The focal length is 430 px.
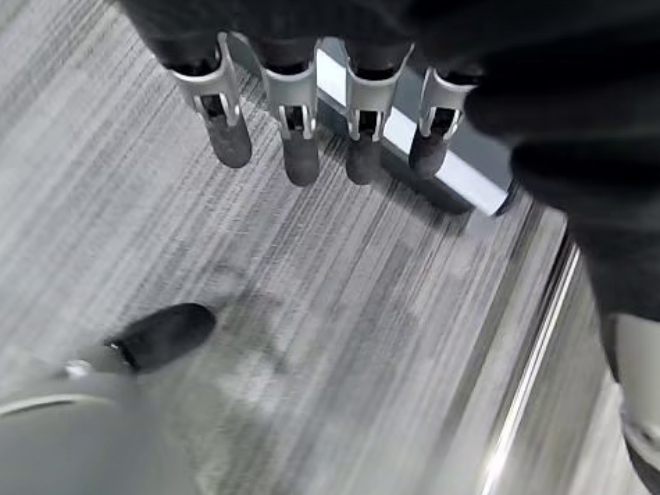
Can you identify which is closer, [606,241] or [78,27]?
[606,241]

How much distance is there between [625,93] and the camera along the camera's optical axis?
0.166ft

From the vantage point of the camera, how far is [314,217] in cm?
59.2

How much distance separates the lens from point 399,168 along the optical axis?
1.896 feet

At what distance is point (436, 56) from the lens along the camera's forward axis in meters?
0.07

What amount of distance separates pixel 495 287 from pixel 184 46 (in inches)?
24.58

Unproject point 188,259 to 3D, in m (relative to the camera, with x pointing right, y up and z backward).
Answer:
(-0.174, -0.015, -0.542)

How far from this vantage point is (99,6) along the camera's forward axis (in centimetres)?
55.3

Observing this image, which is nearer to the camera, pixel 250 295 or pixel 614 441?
pixel 250 295

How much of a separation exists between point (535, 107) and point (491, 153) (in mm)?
512

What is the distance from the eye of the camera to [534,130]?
0.06 meters

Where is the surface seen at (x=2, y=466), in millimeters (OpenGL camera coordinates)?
(-118, -79, -159)

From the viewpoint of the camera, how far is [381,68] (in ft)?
0.45

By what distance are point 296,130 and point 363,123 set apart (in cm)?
2.5

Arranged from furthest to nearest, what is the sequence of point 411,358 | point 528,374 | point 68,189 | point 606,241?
1. point 411,358
2. point 68,189
3. point 528,374
4. point 606,241

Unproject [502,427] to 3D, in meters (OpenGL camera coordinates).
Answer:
(0.182, -0.191, -0.449)

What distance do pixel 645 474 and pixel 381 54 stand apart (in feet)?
0.39

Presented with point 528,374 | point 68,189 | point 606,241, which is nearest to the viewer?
point 606,241

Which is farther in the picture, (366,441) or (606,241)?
(366,441)

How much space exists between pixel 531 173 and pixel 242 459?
1.794 feet

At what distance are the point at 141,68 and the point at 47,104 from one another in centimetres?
11.3

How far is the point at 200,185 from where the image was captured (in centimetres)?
55.7

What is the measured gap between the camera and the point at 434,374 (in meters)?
0.60
